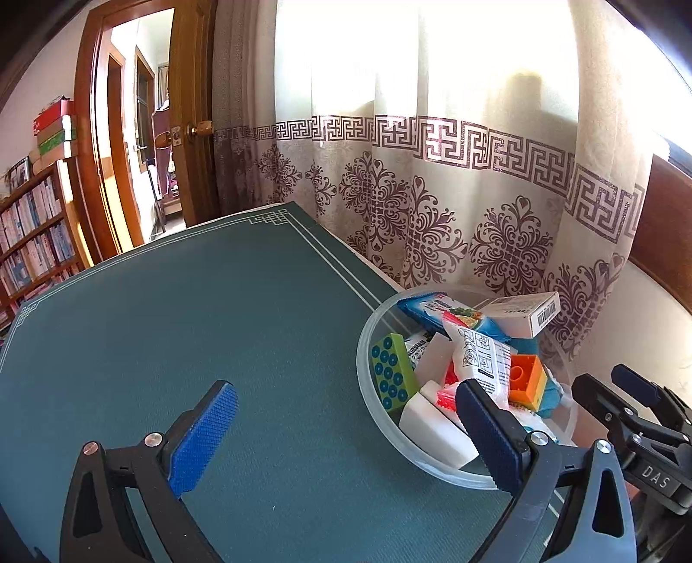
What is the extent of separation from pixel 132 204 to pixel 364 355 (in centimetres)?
262.0

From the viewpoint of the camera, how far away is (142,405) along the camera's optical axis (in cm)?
18.9

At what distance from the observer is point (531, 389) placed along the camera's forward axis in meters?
0.151

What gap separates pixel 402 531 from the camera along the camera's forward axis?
13.4cm

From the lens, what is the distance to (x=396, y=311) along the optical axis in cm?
27.2

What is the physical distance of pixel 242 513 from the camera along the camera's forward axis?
13.7 centimetres

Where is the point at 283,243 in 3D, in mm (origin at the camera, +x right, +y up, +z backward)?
(-107, 102, -423)

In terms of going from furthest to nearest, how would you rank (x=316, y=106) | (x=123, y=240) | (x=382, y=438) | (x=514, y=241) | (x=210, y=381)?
(x=123, y=240)
(x=316, y=106)
(x=514, y=241)
(x=210, y=381)
(x=382, y=438)

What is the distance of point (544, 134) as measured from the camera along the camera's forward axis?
0.578 feet

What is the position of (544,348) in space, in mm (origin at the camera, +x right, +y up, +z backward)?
(218, -48, -234)

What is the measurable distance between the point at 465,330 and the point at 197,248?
439 millimetres

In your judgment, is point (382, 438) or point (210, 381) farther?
point (210, 381)

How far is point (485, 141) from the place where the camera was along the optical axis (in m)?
0.213

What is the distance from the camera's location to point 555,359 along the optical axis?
0.218 metres

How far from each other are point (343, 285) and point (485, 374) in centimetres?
22.8

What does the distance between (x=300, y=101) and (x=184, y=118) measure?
344 mm

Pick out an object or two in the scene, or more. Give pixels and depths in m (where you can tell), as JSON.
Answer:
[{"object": "table", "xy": [216, 325], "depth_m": 0.279}, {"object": "clear bowl", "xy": [368, 390]}]

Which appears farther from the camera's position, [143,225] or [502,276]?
[143,225]
